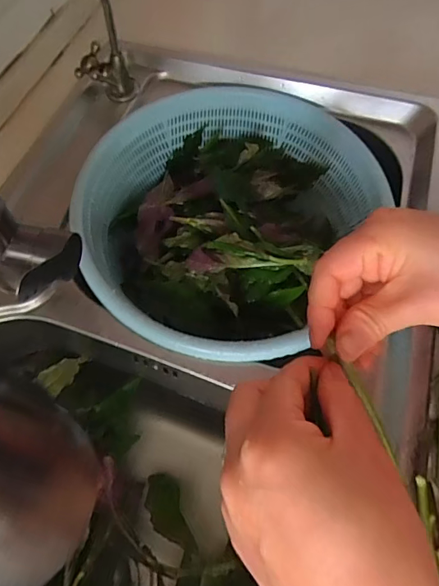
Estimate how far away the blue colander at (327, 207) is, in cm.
49.4
